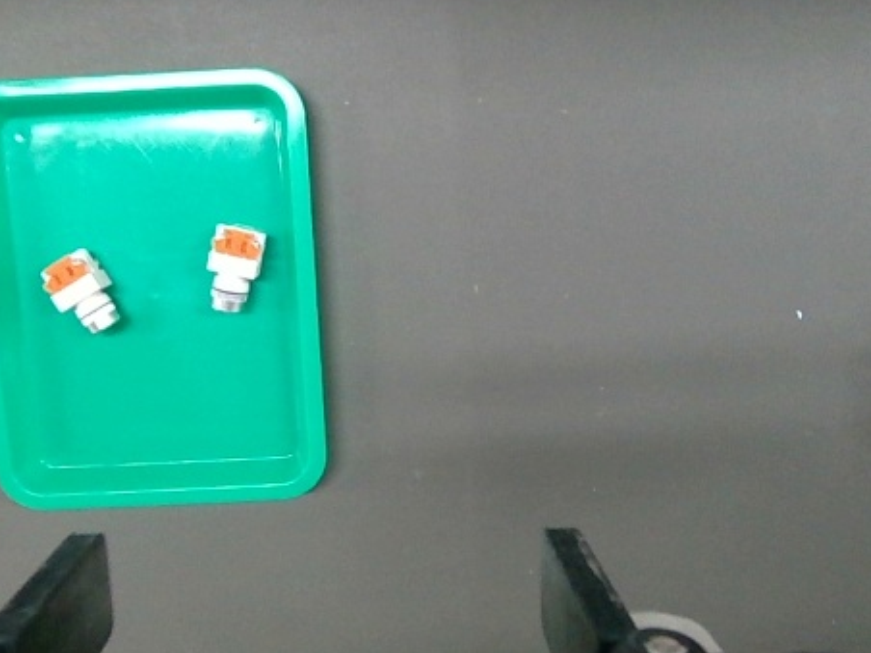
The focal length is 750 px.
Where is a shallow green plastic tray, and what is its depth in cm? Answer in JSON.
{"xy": [187, 405], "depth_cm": 60.9}
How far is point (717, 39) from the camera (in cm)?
56.8
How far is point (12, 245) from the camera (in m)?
0.586
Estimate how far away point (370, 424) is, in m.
0.614
